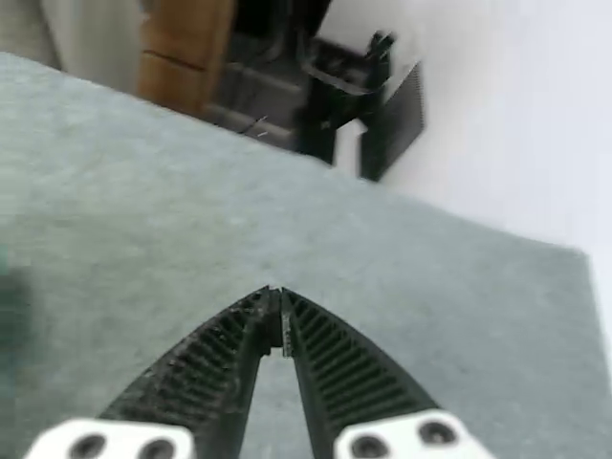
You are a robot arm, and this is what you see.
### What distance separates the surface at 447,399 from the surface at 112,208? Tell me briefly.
The distance is about 35.3 centimetres.

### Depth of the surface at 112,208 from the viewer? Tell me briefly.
Roughly 40.5 centimetres from the viewpoint.

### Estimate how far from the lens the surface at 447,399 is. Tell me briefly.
I'd say 39.6 centimetres.

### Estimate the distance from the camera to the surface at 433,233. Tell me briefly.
Maybe 48.0 centimetres.

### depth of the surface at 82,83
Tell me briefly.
The camera is 45.7 centimetres from the surface at 82,83.

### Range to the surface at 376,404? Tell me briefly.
The camera is 8.7 centimetres from the surface at 376,404.

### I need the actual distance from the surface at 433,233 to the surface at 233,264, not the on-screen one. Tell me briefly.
~22.4 centimetres

